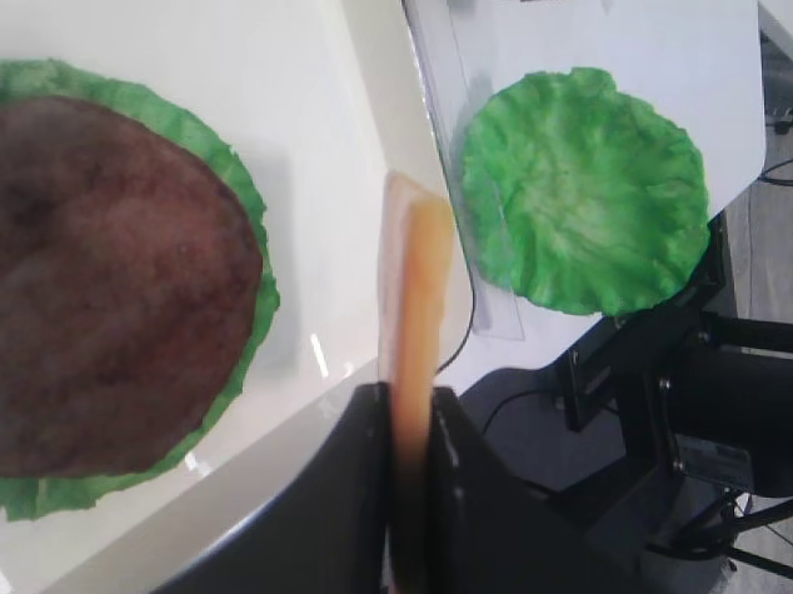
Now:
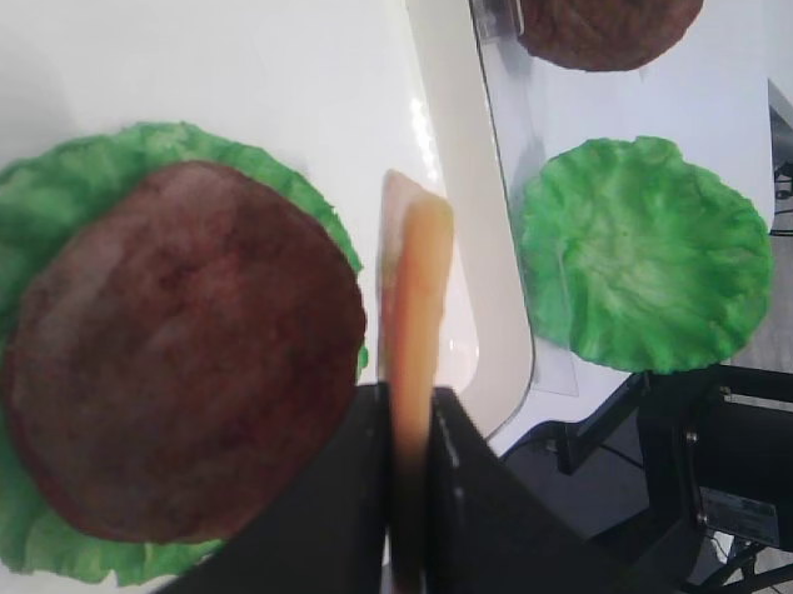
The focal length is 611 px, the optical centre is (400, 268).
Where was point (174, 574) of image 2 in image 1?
[69, 510]
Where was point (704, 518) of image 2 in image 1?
[680, 465]
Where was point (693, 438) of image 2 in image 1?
[666, 385]
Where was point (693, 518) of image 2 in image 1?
[669, 465]
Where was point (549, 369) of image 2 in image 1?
[500, 315]
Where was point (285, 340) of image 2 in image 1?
[166, 279]
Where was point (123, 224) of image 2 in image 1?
out of view
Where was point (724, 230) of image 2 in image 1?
[661, 163]
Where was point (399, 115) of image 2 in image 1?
[318, 55]
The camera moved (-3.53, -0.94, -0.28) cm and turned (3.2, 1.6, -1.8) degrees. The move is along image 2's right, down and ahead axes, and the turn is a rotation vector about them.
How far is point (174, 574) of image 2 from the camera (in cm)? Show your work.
Match in image 1: (69, 510)
Lens distortion: small
Corrected for the turn = (69, 510) rotated by (-3.2, -1.6, 1.8) degrees = (30, 543)
Shift in x = 30 - 174 = -144 px
Pixels from centre = 30 - 400 = -370 px
Depth = (focal length * move right - pixels from centre * move ahead) / shift = (611 * (-3.53) - (-370) * (-0.28)) / (-144) = (-2156.83 - 103.6) / (-144) = -2260.43 / (-144) = 15.7 cm
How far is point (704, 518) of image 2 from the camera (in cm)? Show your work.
Match in image 1: (680, 465)
Lens distortion: small
Corrected for the turn = (680, 465) rotated by (-3.2, -1.6, 1.8) degrees = (658, 509)
Shift in x = 658 - 704 = -46 px
Pixels from centre = 658 - 400 = 258 px
Depth = (focal length * move right - pixels from centre * move ahead) / shift = (611 * (-3.53) - 258 * (-0.28)) / (-46) = (-2156.83 - (-72.24)) / (-46) = -2084.59 / (-46) = 45.3 cm
